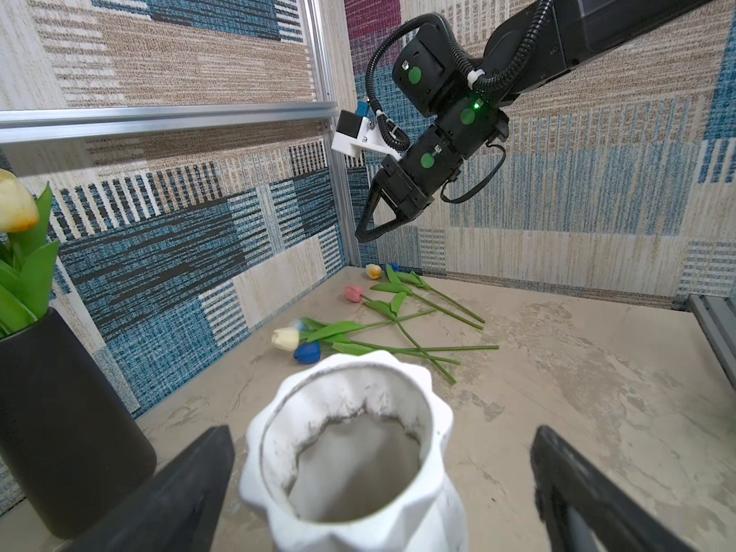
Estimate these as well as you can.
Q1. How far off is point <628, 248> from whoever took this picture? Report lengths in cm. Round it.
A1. 55

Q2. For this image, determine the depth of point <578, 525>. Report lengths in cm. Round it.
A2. 8

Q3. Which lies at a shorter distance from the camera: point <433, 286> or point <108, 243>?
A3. point <108, 243>

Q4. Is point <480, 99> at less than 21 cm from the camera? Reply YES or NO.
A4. NO

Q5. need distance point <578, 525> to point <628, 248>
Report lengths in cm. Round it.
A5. 64

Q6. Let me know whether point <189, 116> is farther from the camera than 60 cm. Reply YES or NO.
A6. NO

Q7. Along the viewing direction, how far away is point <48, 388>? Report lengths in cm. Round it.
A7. 29

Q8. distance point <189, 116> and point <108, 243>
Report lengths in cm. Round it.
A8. 21

